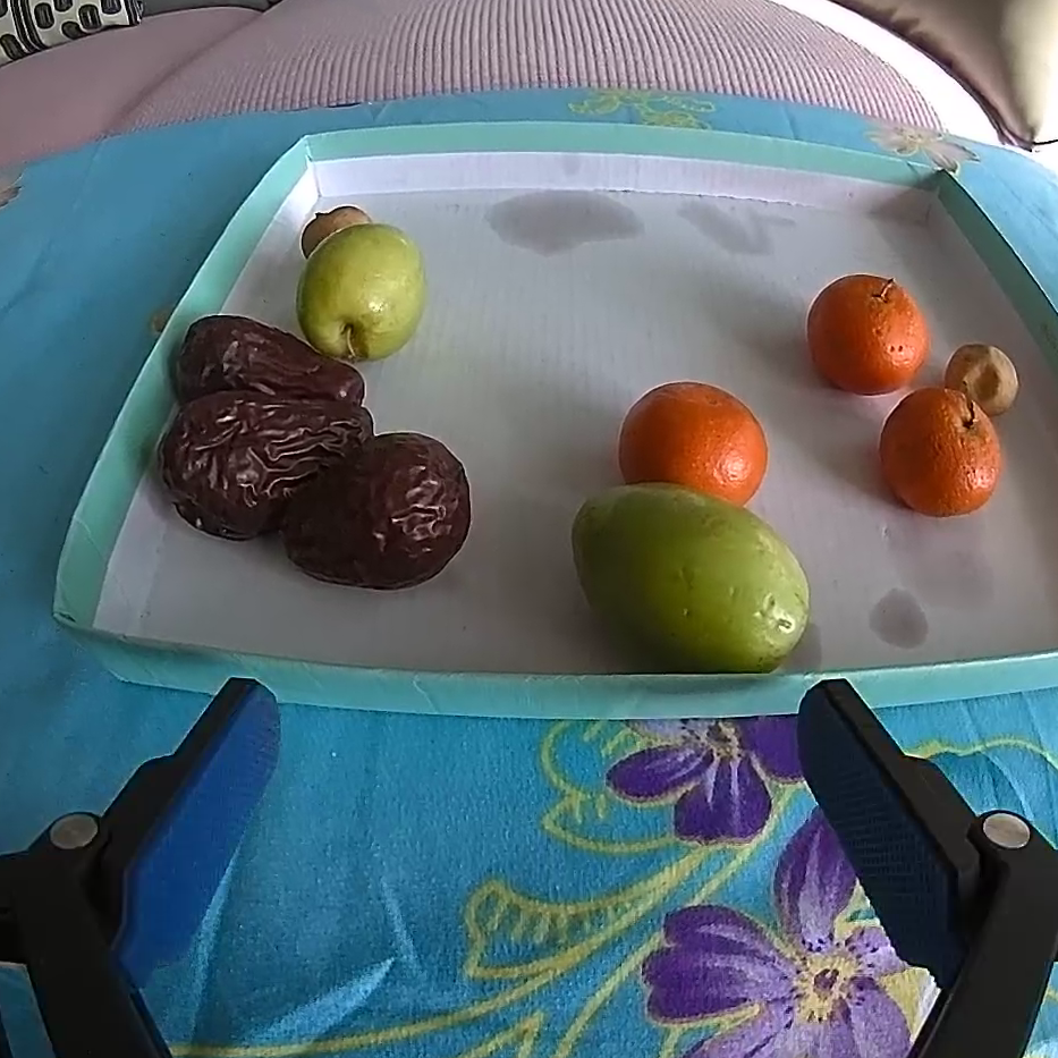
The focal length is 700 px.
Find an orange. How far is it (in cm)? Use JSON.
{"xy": [693, 443], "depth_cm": 15.6}
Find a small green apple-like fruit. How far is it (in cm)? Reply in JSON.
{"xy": [362, 290], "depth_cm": 18.5}
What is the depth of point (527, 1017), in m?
0.11
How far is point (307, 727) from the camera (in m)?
0.14
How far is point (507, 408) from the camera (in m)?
0.20
